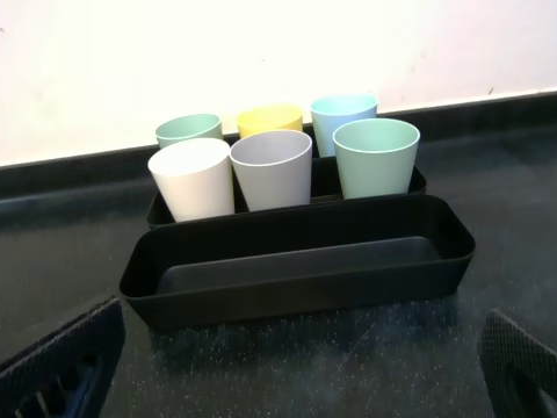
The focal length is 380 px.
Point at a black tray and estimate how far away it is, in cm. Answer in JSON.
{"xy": [361, 251], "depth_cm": 33.8}
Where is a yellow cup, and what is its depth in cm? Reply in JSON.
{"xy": [283, 112], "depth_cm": 43.4}
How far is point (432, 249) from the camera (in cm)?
32.8
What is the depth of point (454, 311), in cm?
27.0
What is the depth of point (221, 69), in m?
0.456
